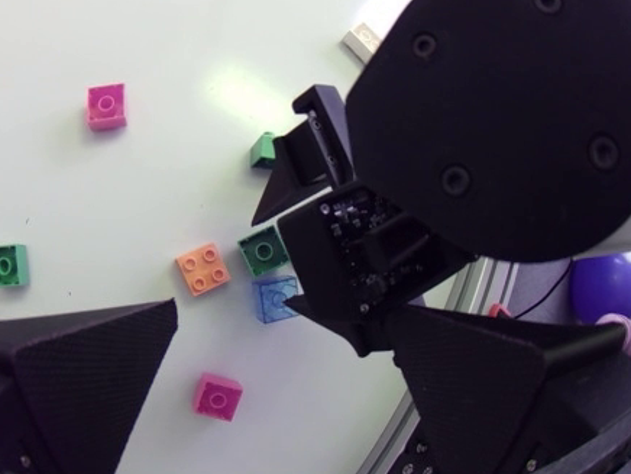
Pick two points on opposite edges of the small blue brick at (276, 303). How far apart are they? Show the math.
Physical size: about 3.3 cm
Endpoints: (275, 278), (278, 319)
Size in the image = sqrt((278 - 275)^2 + (319 - 278)^2) = 41 px
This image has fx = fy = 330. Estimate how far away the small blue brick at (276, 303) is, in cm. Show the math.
Depth = focal length * physical size / size in the image = 330 * 3.3 / 41 = 26.6 cm
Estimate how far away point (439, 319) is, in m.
0.073
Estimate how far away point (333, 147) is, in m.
0.171
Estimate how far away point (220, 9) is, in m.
0.286
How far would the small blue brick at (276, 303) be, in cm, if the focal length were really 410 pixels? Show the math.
Depth = focal length * physical size / size in the image = 410 * 3.3 / 41 = 33.0 cm
